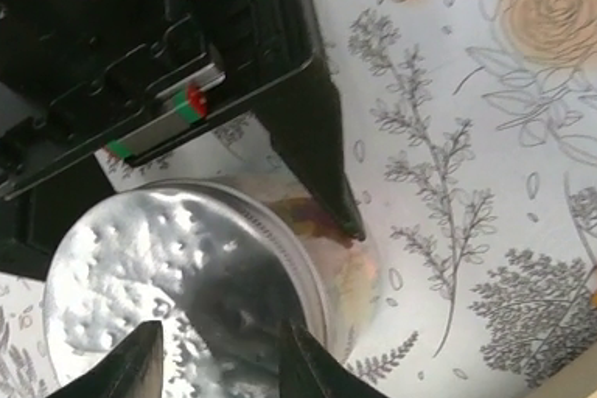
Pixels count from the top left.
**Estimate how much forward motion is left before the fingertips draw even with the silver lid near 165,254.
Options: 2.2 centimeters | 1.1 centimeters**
2.2 centimeters

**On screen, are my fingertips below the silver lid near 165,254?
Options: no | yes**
yes

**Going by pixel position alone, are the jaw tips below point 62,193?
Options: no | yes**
yes

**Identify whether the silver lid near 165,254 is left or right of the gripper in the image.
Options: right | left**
left

